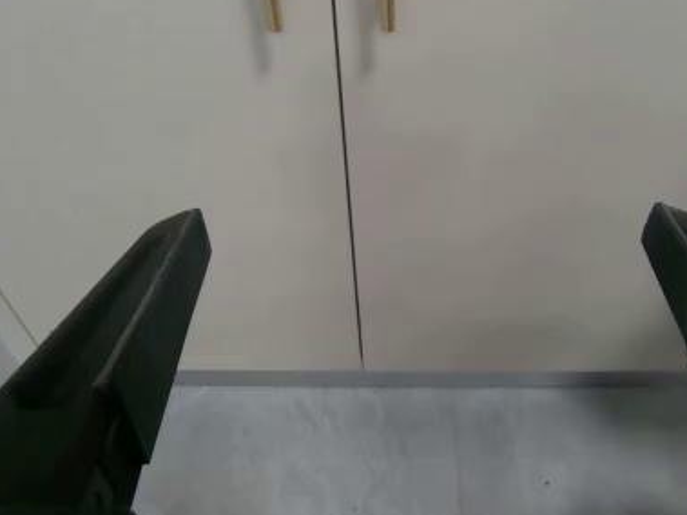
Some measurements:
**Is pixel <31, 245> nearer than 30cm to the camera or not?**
No

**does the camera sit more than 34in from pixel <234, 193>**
No

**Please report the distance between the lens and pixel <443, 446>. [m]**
0.756m

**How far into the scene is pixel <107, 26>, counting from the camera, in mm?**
445mm

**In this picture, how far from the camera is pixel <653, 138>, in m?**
0.478m

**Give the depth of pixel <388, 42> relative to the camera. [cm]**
43.7cm

